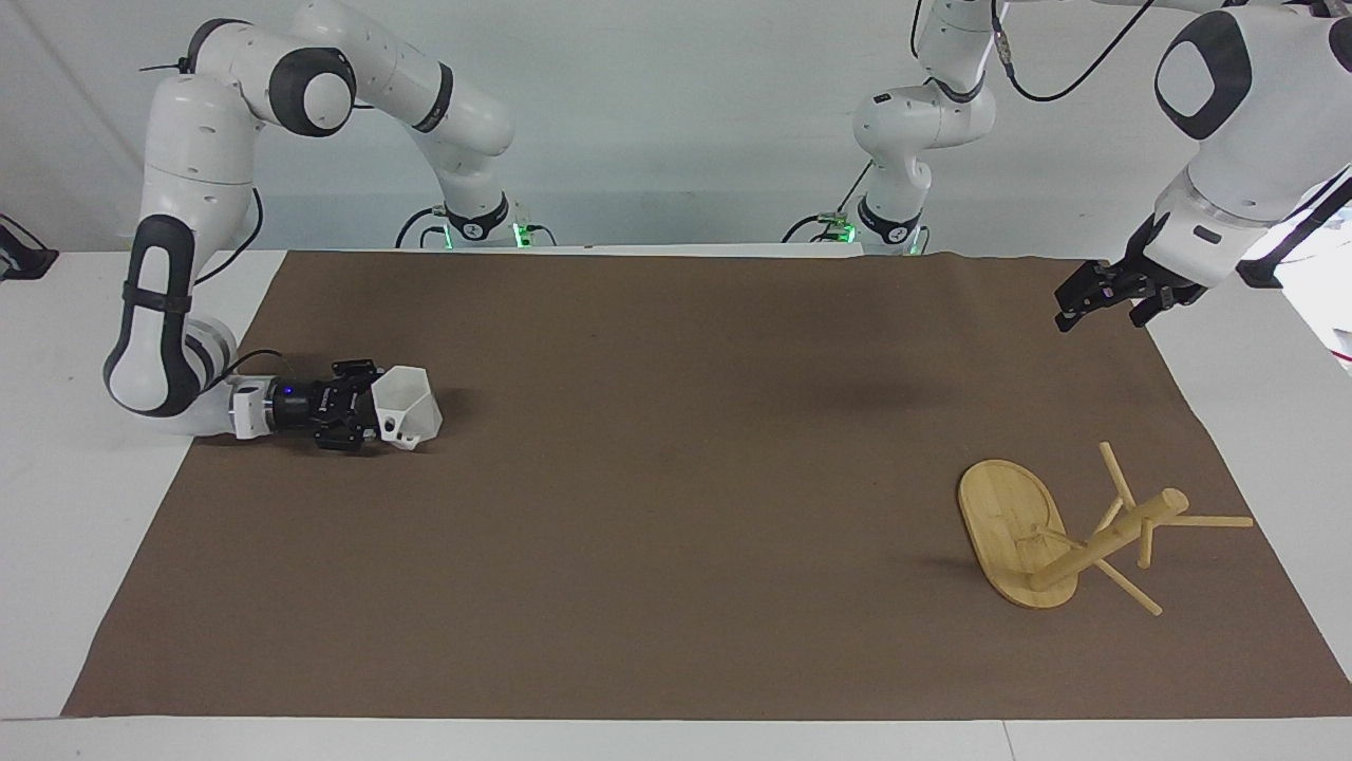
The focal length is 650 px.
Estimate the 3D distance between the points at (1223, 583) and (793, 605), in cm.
60.2
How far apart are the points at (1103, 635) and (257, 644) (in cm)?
108.9
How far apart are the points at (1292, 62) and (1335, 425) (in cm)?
90.1
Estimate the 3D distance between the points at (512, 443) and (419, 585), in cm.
23.7
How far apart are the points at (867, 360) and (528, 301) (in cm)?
60.5
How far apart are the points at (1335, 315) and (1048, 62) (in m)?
1.66
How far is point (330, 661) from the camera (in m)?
0.81
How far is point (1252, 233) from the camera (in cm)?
55.3
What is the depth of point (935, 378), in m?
1.08
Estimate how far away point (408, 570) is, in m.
0.88
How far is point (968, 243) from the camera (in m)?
2.10
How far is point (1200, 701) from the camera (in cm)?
80.9
